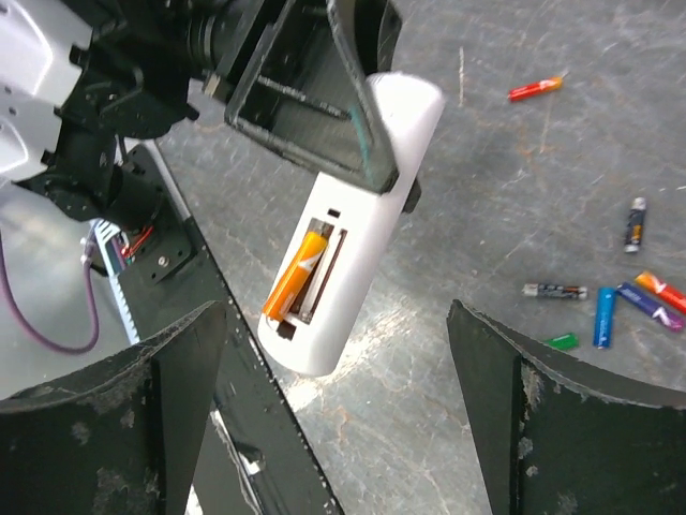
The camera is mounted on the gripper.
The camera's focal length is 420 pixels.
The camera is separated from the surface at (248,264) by 432 mm.
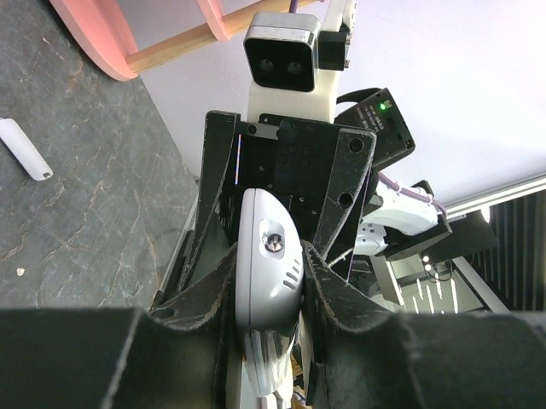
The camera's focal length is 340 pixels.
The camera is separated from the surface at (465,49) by 666 mm.
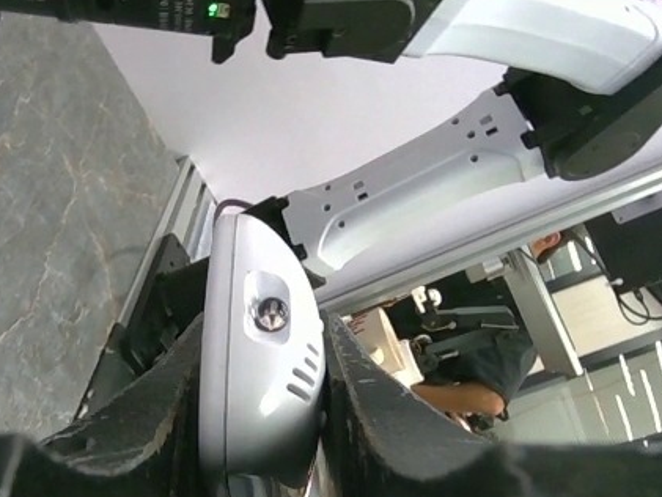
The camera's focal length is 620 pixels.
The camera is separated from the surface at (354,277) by 941 mm.
